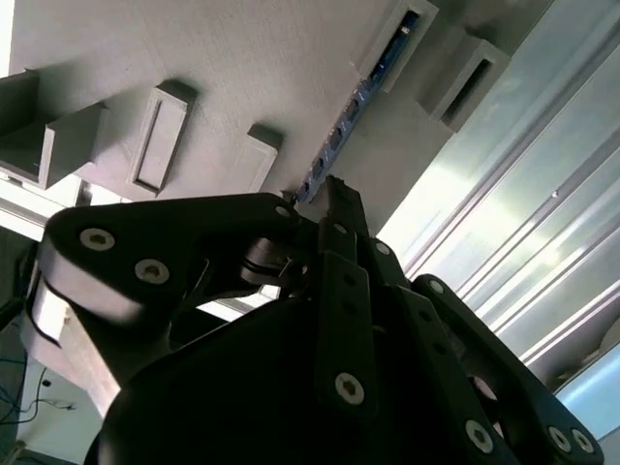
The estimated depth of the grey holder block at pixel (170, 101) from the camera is 7.0 in.
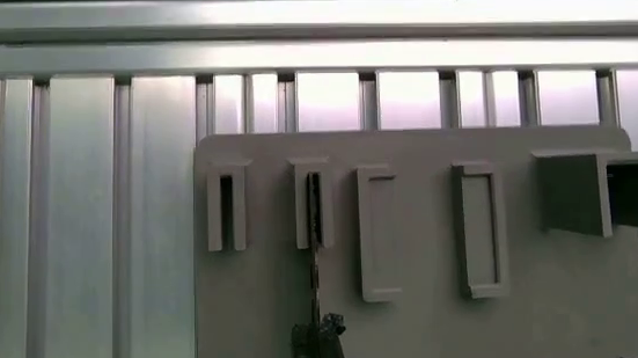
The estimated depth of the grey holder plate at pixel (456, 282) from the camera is 8.2 in.
